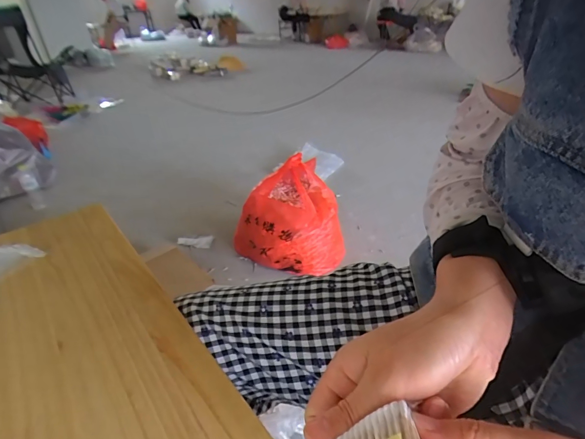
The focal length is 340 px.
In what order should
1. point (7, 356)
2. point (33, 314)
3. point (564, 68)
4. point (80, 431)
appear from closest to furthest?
point (564, 68) < point (80, 431) < point (7, 356) < point (33, 314)

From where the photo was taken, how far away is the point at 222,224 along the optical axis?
166.2 centimetres

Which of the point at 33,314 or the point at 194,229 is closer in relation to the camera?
the point at 33,314

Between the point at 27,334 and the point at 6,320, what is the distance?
1.71 inches

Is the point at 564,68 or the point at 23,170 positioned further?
the point at 23,170

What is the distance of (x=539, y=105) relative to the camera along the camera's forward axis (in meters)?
0.194

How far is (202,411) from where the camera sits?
0.314 m

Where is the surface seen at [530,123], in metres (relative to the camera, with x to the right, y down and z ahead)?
(0.141, -0.057, 0.201)

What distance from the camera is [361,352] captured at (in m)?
0.211

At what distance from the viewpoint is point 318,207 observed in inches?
45.35

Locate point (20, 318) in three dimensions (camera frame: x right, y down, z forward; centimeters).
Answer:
(-33.3, 12.1, 41.6)

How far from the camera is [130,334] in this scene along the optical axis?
390 mm

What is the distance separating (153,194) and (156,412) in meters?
1.658

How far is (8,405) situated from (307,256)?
2.918ft

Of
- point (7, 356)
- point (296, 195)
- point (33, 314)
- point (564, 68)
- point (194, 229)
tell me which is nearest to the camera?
point (564, 68)

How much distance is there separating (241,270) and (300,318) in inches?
35.29

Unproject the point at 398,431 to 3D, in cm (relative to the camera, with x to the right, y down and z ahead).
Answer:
(4.9, 9.9, 15.8)

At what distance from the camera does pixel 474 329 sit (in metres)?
0.195

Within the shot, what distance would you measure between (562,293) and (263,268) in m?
1.099

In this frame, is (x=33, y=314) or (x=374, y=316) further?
(x=33, y=314)

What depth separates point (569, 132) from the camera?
189mm

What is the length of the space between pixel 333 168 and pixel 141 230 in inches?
41.73

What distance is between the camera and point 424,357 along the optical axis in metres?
0.187
